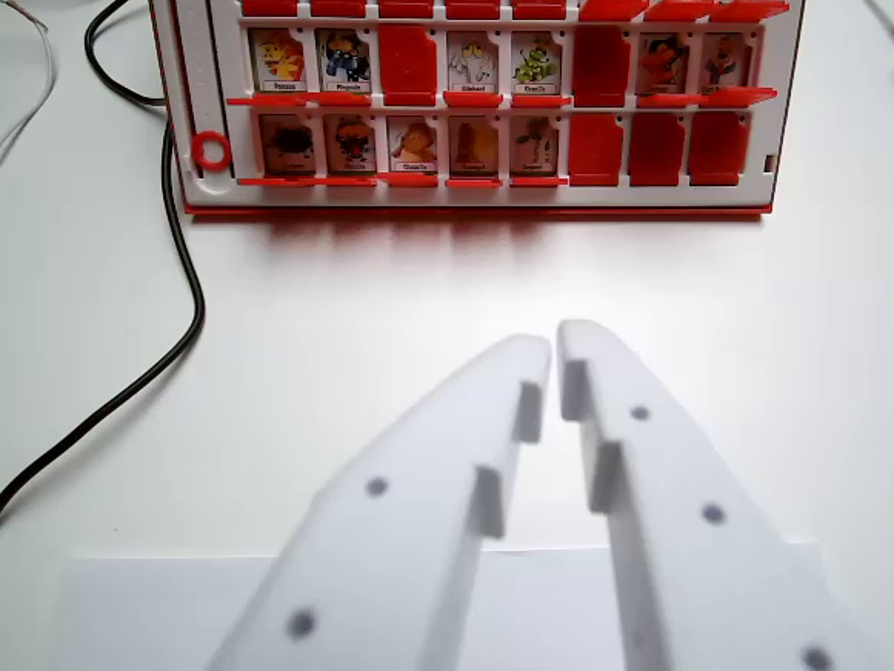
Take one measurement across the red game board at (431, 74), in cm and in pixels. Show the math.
Actual size ≈ 30.3 cm
Endpoints: (163, 74), (791, 74)
Size in the image = 791 − 163 = 628 px
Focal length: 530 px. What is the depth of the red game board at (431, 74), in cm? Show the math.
Depth = focal length × actual size / size in the image = 530 × 30.3 / 628 = 25.6 cm
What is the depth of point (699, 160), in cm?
27.6
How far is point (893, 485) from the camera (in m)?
0.225
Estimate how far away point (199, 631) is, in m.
0.194
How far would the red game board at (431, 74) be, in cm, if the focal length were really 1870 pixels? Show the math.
Depth = focal length × actual size / size in the image = 1870 × 30.3 / 628 = 90.2 cm
